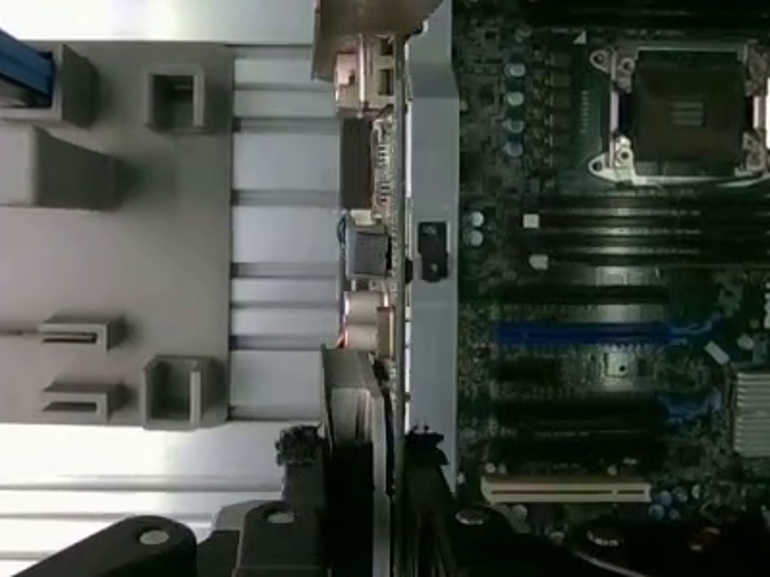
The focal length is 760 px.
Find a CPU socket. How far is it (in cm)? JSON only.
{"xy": [687, 109], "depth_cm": 39.8}
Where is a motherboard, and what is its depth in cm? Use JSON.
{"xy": [699, 276], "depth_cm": 40.2}
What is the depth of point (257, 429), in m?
0.422
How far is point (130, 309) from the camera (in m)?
0.414
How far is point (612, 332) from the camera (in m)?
0.402
